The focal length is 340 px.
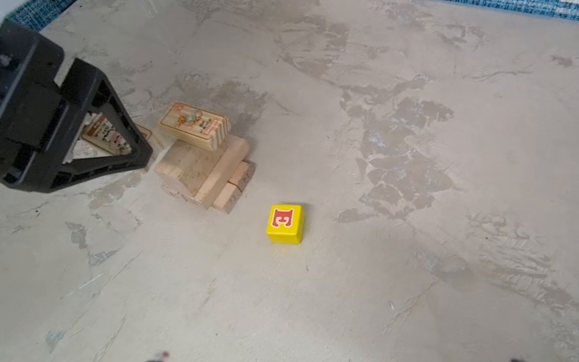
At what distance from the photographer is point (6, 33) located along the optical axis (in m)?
0.176

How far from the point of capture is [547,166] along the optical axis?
30.5 cm

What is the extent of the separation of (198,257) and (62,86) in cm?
18.3

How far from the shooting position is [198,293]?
319mm

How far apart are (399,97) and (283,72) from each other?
15.0 cm

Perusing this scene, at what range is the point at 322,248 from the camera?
0.314m

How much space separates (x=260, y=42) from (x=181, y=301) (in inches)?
12.91

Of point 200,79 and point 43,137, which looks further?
point 200,79

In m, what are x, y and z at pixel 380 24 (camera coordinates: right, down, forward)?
(0.125, -0.196, 0.457)

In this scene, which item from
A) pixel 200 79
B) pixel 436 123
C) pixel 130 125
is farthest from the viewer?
pixel 200 79

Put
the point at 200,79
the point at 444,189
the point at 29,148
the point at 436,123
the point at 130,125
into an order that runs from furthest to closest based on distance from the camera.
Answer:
1. the point at 200,79
2. the point at 436,123
3. the point at 444,189
4. the point at 130,125
5. the point at 29,148

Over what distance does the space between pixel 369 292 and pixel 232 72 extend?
316 millimetres

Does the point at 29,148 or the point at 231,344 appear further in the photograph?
the point at 231,344

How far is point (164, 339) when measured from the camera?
306mm

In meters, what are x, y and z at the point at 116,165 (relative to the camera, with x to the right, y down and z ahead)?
(-0.109, -0.009, 0.242)

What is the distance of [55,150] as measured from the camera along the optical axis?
0.623ft

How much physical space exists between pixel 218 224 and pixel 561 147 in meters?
0.348

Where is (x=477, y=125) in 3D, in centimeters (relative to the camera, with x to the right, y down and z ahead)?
(20.1, -5.6, 34.6)

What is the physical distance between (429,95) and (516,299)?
221 millimetres

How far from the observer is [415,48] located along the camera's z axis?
16.60 inches

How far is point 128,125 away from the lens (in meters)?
0.235

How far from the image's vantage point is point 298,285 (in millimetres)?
302

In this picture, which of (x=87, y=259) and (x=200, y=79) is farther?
(x=200, y=79)
